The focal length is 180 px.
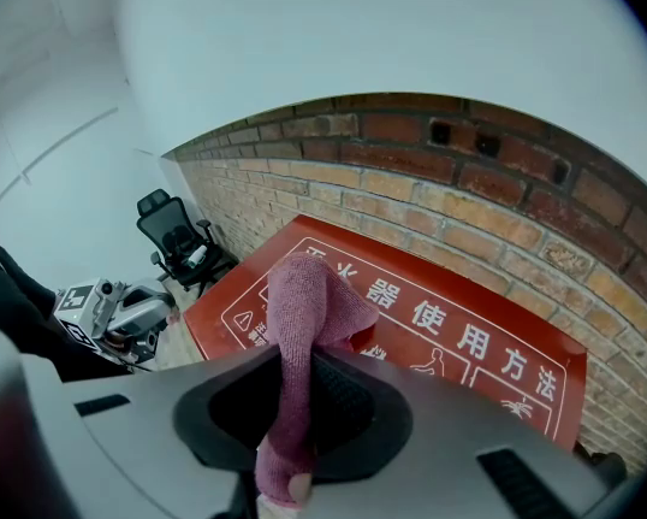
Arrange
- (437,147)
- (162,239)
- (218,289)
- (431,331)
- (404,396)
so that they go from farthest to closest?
(162,239), (437,147), (218,289), (431,331), (404,396)

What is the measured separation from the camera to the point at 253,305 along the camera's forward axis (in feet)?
0.498

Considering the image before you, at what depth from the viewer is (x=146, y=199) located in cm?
113.1

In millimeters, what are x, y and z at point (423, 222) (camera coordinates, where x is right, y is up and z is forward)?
(208, 75, 355)

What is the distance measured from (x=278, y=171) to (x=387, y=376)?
2.030ft

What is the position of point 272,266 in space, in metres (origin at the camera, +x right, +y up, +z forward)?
(-0.052, -0.008, 0.181)

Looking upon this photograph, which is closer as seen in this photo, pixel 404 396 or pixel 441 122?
pixel 404 396

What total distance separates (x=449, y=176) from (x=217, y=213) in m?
1.601

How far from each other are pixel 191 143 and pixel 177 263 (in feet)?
3.450

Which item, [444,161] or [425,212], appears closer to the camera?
[444,161]

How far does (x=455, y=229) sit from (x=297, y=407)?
14.97 inches

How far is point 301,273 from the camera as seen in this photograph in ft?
0.340

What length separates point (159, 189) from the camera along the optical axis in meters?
1.216

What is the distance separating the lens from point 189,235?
1506 millimetres

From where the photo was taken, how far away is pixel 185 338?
131.4 centimetres

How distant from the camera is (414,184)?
323 millimetres

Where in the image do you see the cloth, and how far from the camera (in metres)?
(304, 300), 0.099 metres

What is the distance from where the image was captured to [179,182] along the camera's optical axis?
4.958ft
